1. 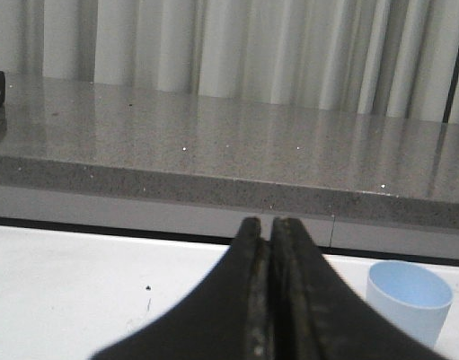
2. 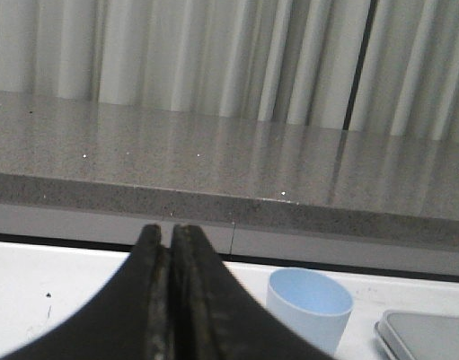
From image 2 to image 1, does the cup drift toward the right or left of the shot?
Right
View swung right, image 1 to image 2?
Yes
